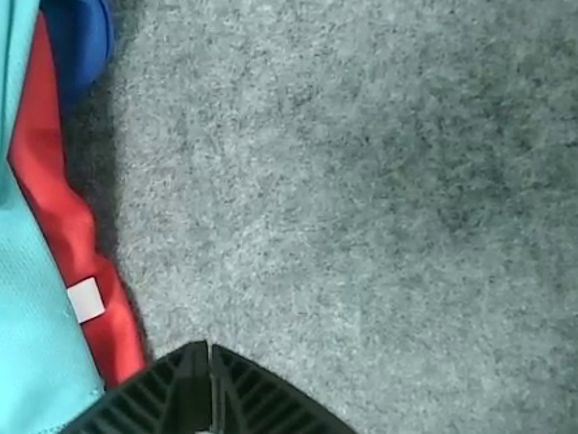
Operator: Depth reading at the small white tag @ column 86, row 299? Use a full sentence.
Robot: The picture puts the small white tag @ column 86, row 299 at a depth of 0.197 m.
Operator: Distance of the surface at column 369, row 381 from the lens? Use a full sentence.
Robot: The estimated depth of the surface at column 369, row 381 from the camera is 0.199 m.
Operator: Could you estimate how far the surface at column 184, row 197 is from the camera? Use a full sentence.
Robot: From the lens, the surface at column 184, row 197 is about 0.208 m away.
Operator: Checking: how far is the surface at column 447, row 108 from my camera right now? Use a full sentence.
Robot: Along the camera's viewing axis, the surface at column 447, row 108 is 0.195 m out.
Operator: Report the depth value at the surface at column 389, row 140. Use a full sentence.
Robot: In camera coordinates, the surface at column 389, row 140 has a depth of 0.198 m.
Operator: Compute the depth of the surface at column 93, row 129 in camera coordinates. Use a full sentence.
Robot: The surface at column 93, row 129 has a depth from the camera of 0.213 m.
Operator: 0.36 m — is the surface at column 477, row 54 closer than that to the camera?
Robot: Yes
